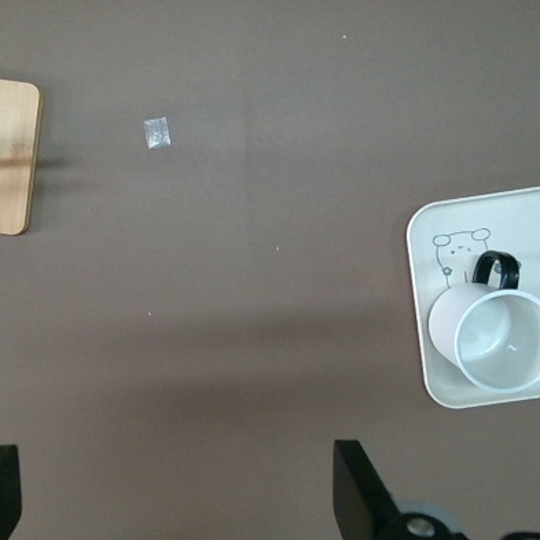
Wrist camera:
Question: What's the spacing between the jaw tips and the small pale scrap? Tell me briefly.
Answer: Around 17 in to the small pale scrap.

